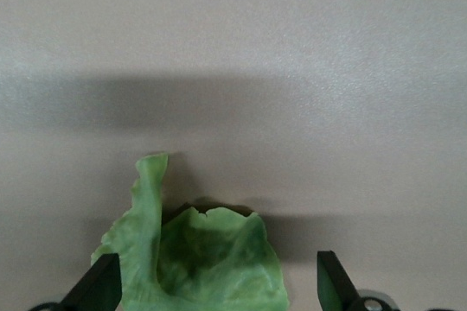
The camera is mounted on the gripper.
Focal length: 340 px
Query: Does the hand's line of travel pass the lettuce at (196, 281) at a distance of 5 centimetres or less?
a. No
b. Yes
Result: b.
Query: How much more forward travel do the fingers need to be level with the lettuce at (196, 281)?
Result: 1.4 centimetres
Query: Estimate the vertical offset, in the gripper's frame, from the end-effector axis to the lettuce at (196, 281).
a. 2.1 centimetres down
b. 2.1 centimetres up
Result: a.
